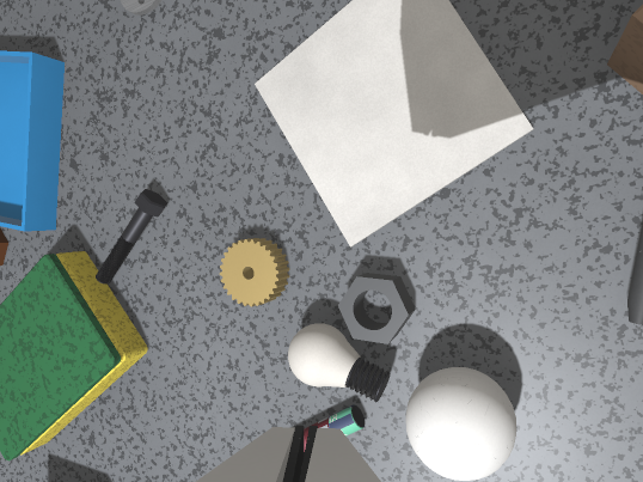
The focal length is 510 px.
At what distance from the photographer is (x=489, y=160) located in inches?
7.62

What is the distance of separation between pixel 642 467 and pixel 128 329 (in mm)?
233

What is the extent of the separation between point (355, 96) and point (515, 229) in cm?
8.4

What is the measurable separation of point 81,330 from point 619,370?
0.767ft

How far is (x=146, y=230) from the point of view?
26.0 cm

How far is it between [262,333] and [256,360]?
0.55 inches

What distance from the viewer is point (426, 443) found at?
0.171 meters

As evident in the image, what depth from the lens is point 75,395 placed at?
251mm

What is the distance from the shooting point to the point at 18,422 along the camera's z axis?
26.9 cm

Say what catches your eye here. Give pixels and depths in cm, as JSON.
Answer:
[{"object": "gear", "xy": [244, 273], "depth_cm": 22.8}, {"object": "tile", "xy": [390, 102], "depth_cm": 20.5}, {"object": "nut", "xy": [360, 316], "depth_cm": 20.9}, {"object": "ball", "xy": [460, 423], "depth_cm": 16.5}, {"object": "bulb", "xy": [334, 362], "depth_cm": 20.0}, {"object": "sponge", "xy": [47, 353], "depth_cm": 25.7}]

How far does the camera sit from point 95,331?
0.802 feet

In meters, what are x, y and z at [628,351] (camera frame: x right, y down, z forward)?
(0.111, 0.040, 0.178)

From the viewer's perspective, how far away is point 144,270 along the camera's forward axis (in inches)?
10.33

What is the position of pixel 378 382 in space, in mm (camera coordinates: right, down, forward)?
(23, 56, 199)

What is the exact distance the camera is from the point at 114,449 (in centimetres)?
27.8
